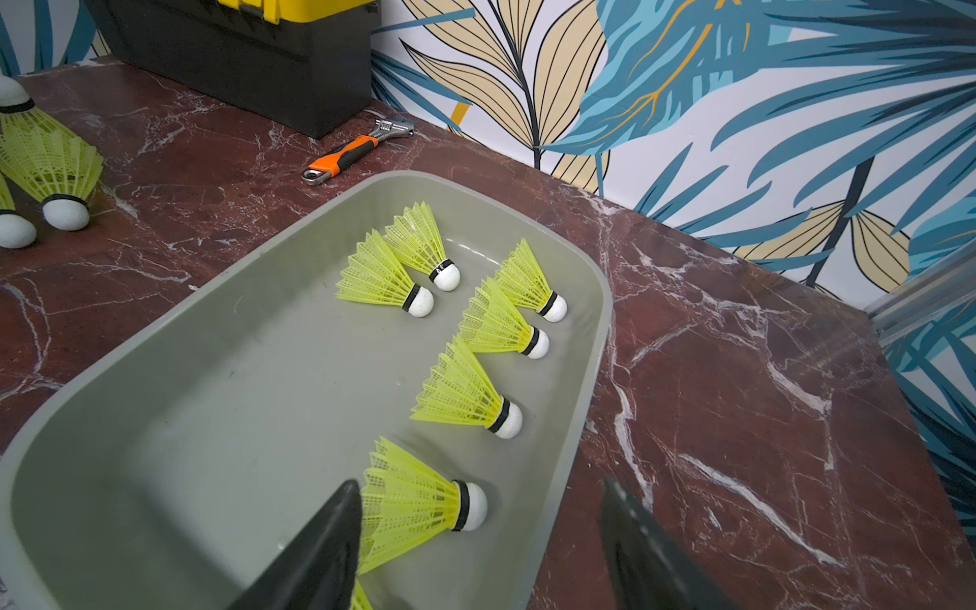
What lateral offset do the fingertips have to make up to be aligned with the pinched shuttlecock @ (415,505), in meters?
0.037 meters left

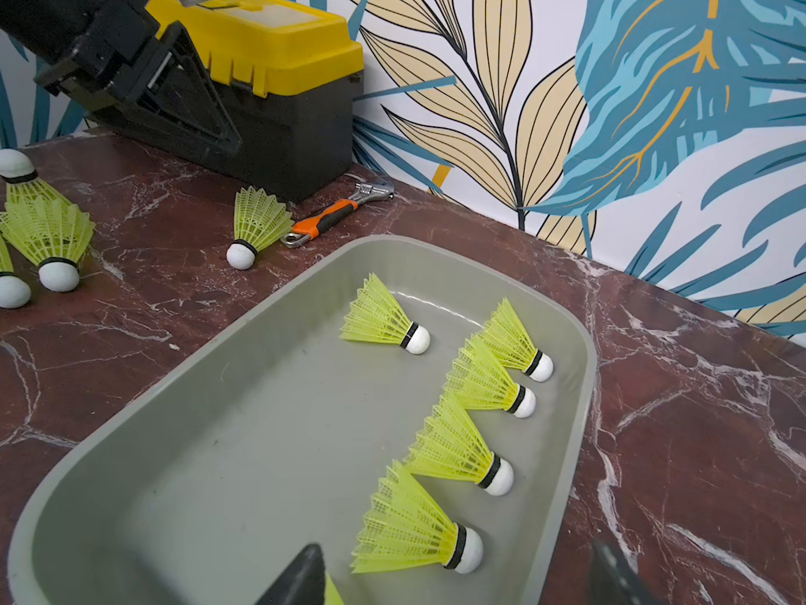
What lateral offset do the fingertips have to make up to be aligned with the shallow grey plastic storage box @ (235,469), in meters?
0.161 meters left

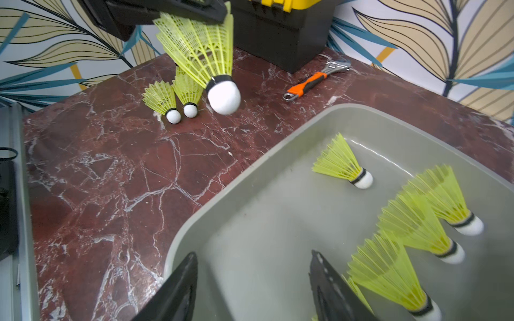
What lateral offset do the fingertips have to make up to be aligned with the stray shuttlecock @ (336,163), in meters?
0.114 meters right

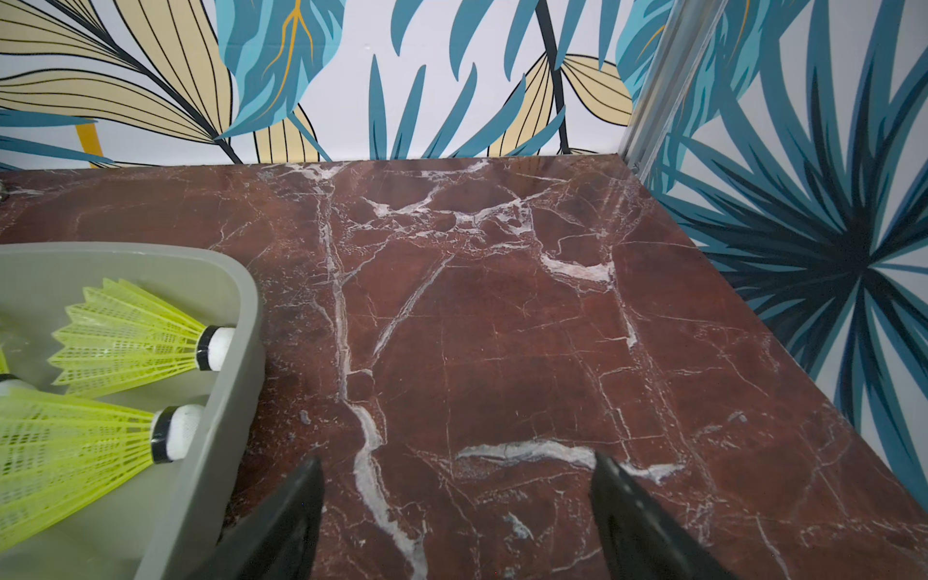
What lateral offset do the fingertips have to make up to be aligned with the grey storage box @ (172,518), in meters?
0.100 meters left

